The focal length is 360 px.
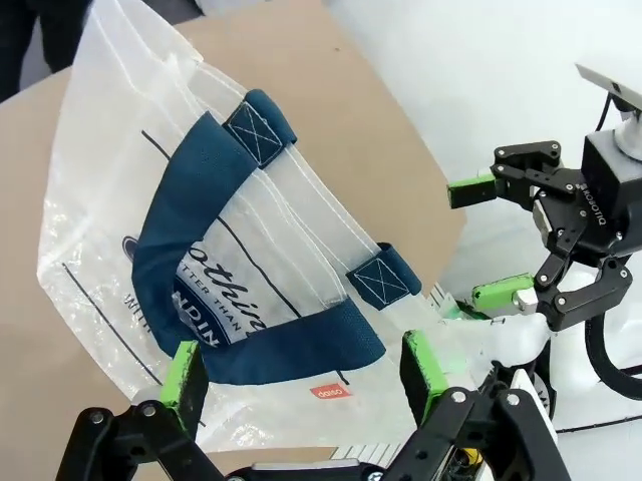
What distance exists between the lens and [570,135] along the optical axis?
0.951 meters

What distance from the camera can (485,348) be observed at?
0.711 m

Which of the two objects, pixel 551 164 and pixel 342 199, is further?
pixel 342 199

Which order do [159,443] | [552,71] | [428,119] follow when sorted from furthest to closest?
[428,119], [552,71], [159,443]

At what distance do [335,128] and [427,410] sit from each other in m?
0.523

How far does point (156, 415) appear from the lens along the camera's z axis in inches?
3.53

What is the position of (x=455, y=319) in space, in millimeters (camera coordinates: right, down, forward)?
(302, 143, 812)

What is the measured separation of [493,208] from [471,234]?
161 millimetres

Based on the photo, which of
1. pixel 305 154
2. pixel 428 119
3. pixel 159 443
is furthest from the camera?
pixel 428 119

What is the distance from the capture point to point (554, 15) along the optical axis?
727mm

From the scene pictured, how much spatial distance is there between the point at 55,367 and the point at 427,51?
124.3cm

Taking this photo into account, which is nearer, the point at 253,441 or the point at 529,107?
the point at 253,441

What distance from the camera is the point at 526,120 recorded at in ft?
3.295

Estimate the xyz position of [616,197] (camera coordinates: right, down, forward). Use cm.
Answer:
(16.4, -3.5, 15.7)

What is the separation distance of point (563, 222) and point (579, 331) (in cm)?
50.7

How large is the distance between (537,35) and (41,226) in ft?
4.013

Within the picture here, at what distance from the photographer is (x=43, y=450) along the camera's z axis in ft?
0.778

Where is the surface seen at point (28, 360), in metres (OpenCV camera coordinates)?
(-0.289, 0.098, 0.254)

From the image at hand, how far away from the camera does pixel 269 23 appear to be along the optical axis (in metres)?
0.514

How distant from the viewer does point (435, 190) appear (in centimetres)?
69.9

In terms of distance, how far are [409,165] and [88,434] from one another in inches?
26.21

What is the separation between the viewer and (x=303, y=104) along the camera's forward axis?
0.524m
